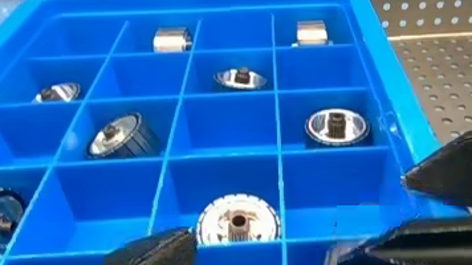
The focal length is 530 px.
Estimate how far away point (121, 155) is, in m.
0.255
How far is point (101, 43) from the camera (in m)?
0.344
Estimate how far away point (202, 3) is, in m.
0.338
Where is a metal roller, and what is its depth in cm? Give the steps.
Pixel: (125, 137)
Edges: (94, 136), (153, 134)
Span in pixels = √((153 - 94)² + (136 - 134)²) = 59 px
Real span ≈ 2.9 cm
Depth = focal length · real span / span in pixels = 530 · 2.9 / 59 = 26.1 cm
